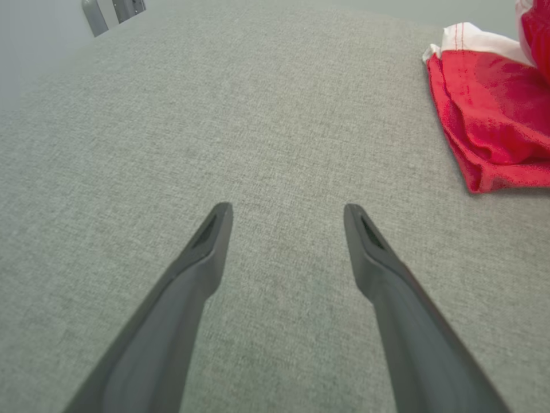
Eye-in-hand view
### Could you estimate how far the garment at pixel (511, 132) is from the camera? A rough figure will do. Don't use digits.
Sixteen centimetres.

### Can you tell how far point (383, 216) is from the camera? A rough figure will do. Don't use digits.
Fifteen centimetres.

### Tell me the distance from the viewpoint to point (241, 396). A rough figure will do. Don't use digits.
Eleven centimetres.

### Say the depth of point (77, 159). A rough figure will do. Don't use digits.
Seventeen centimetres.

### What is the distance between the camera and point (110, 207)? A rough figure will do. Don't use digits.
Fifteen centimetres.

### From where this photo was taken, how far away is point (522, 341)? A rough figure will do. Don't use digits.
Twelve centimetres.

